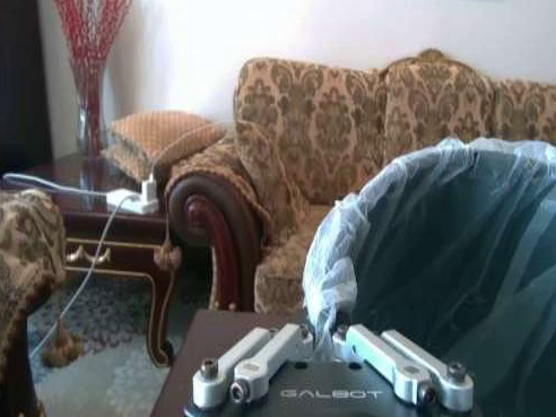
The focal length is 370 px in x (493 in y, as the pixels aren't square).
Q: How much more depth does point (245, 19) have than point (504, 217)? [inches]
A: 71.3 inches
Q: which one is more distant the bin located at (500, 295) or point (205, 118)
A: point (205, 118)
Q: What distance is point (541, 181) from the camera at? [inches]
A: 9.0 inches
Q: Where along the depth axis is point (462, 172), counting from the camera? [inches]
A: 9.4 inches
